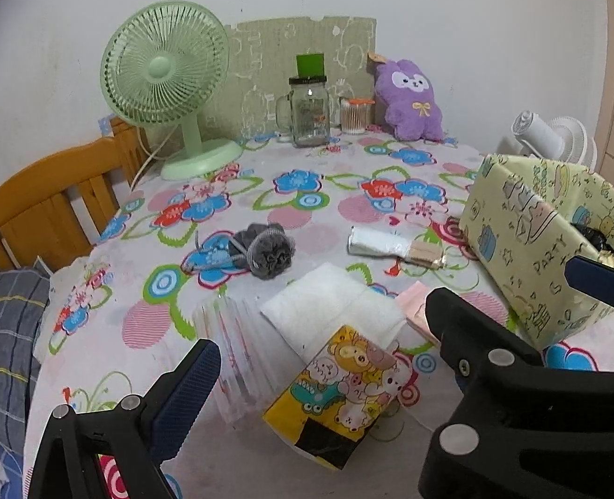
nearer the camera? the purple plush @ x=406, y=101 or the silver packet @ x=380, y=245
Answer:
the silver packet
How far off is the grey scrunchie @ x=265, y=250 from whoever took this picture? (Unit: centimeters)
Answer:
24.2 cm
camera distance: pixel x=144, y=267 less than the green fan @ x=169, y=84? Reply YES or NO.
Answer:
YES
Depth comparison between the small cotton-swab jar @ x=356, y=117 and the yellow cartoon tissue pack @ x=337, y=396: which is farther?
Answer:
the small cotton-swab jar
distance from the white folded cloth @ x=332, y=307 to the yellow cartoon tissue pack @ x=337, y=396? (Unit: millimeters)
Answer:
71 mm
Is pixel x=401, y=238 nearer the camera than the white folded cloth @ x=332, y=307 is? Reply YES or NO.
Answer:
NO
